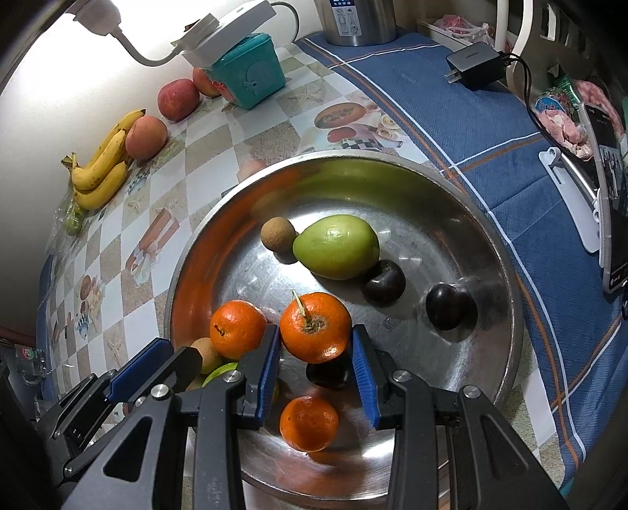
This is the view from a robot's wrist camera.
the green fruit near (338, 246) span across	44 millimeters
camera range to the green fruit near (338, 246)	131 millimeters
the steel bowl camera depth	148 millimeters
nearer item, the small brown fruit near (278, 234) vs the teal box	the small brown fruit
